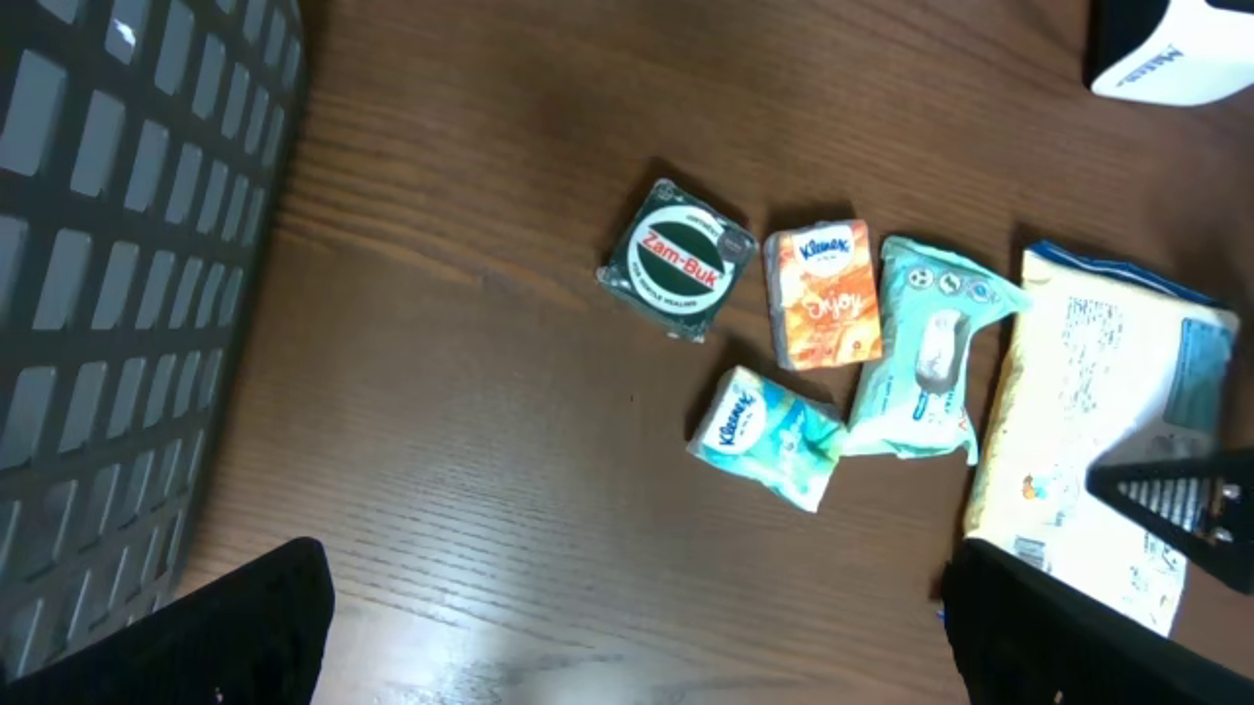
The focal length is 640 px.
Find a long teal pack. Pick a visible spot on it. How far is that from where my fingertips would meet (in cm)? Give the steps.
Where the fingertips would meet: pixel (624, 578), depth ≈ 9.5 cm
Long teal pack: pixel (947, 296), depth ≈ 33.5 cm
Forward = object depth − fingertip depth = 33.5 − 9.5 = 24.0 cm
Right of the fingertips ≈ 16.8 cm
Down from the fingertips ≈ -6.4 cm
Total distance = √(forward² + right² + down²) = √(24.0² + 16.8² + (-6.4)²) = 30.0 cm
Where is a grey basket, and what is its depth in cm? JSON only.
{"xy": [149, 85], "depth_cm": 17.8}
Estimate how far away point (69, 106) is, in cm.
15.1
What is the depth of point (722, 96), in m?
0.355
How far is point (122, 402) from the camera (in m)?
0.205
